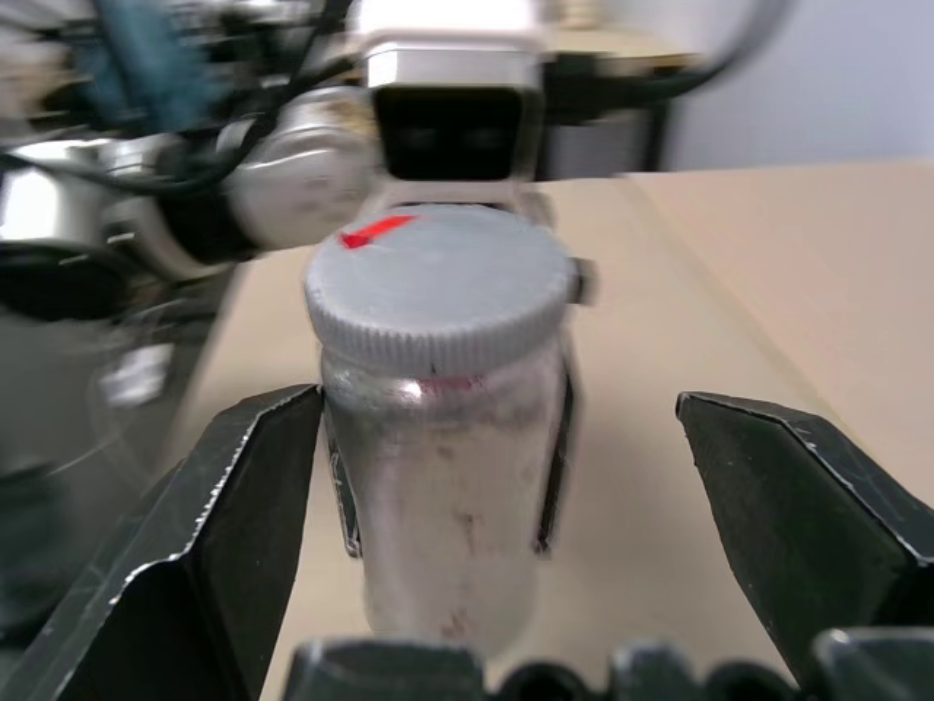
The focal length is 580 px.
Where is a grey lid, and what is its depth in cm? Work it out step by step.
Location: (448, 295)
Endpoints: (305, 291), (568, 291)
Apparent span = 568 - 305 = 263 px
Real span ~ 4.2 cm
Depth = focal length * real span / apparent span = 580 * 4.2 / 263 = 9.3 cm
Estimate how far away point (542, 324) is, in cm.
9.0
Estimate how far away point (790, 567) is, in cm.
7.3
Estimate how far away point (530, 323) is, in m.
0.088
